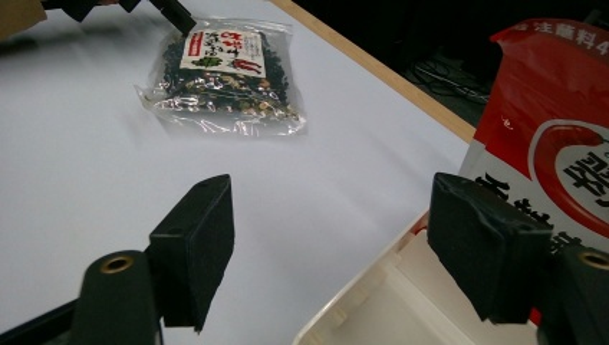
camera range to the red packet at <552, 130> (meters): 0.170
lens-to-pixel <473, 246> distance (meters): 0.077
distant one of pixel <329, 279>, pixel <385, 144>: pixel <385, 144>
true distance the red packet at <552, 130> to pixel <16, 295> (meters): 0.355
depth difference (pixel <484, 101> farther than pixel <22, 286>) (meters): 1.574
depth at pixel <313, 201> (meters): 0.307
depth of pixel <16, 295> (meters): 0.215
